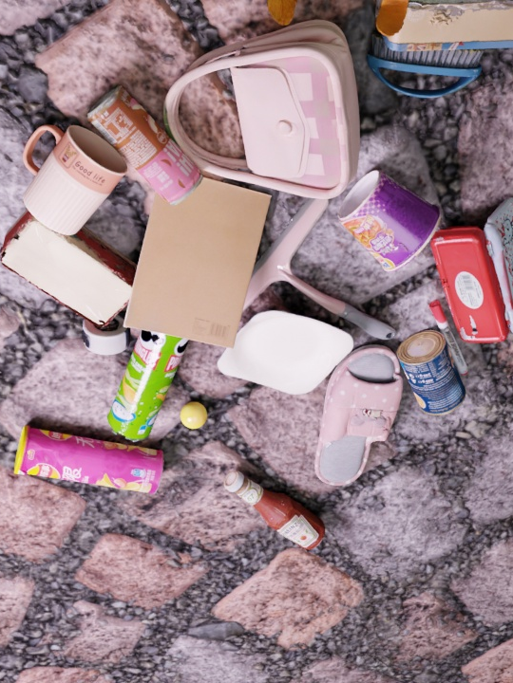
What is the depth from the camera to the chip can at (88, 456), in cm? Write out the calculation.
Opposite edges: (16, 450), (162, 472)
Physical size parallel to the image plane ≈ 22.1 cm
Size in the image = sqrt((162 - 16)^2 + (472 - 450)^2) = 148 px
Focal length ≈ 870 px
Depth = focal length * physical size / size in the image = 870 * 22.1 / 148 = 129.9 cm
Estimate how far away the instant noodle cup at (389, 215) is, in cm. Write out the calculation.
Opposite edges: (350, 189), (423, 248)
Physical size parallel to the image plane ≈ 12.2 cm
Size in the image = sqrt((423 - 350)^2 + (248 - 189)^2) = 94 px
Depth = focal length * physical size / size in the image = 870 * 12.2 / 94 = 112.9 cm
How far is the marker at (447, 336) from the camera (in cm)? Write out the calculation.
Opposite edges: (433, 300), (465, 375)
Physical size parallel to the image plane ≈ 12.3 cm
Size in the image = sqrt((465 - 433)^2 + (375 - 300)^2) = 82 px
Depth = focal length * physical size / size in the image = 870 * 12.3 / 82 = 130.5 cm
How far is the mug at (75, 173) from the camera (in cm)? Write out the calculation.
Opposite edges: (98, 135), (32, 216)
Physical size parallel to the image plane ≈ 12.7 cm
Size in the image = sqrt((98 - 32)^2 + (216 - 135)^2) = 104 px
Depth = focal length * physical size / size in the image = 870 * 12.7 / 104 = 106.2 cm
